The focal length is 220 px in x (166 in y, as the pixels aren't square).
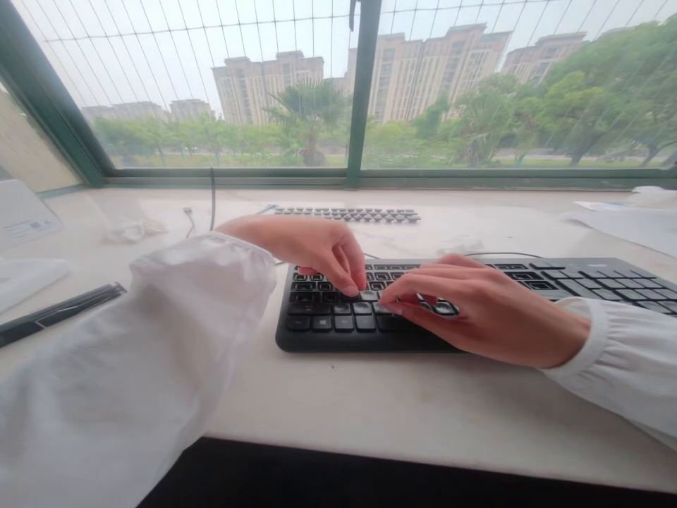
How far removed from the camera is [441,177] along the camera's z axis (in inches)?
29.17

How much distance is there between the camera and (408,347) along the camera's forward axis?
188mm

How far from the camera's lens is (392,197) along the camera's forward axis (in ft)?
2.185

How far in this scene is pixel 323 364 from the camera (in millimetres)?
170

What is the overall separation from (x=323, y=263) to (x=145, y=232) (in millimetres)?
373

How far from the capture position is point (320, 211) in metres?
0.502

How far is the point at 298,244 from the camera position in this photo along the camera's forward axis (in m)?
0.177

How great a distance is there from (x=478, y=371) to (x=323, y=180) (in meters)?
0.720

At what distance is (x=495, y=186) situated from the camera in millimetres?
753

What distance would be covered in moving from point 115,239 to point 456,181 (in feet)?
2.976

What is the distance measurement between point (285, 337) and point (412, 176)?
2.441ft

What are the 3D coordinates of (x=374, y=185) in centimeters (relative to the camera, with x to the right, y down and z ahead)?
(11.5, -29.6, 73.7)

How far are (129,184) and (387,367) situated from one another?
1.156 meters

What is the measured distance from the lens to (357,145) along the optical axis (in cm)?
62.2

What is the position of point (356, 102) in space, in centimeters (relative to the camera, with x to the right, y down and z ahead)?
(4.3, -50.5, 55.7)

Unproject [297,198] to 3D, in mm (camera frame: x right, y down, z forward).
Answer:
(-129, -223, 652)

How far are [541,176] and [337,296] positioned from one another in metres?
0.885

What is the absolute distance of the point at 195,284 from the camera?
11.6 cm
